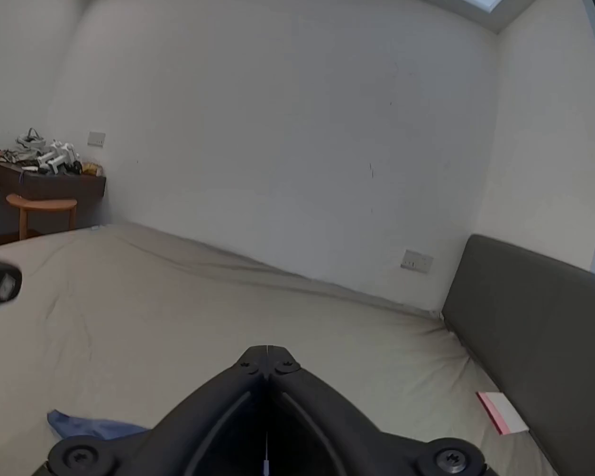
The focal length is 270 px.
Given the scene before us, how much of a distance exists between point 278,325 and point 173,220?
973 mm

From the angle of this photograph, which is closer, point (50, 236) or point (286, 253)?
point (50, 236)

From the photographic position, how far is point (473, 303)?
1.093 metres

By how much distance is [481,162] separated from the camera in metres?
1.271

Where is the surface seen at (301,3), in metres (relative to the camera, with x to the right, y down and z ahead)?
(0.068, -1.395, 1.205)

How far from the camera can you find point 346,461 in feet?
0.158

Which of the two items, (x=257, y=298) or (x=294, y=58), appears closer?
(x=257, y=298)

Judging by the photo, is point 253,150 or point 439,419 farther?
point 253,150

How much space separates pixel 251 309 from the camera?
935 mm

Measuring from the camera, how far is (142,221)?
148.9cm

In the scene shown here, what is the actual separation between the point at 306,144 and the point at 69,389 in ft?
4.488

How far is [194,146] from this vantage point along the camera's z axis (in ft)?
4.561

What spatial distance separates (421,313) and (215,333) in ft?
3.641

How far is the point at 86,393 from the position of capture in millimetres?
351

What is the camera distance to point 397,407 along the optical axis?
1.965 feet

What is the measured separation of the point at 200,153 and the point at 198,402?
4.966 ft

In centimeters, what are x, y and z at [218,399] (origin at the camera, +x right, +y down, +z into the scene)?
(-2.3, 5.0, 7.1)
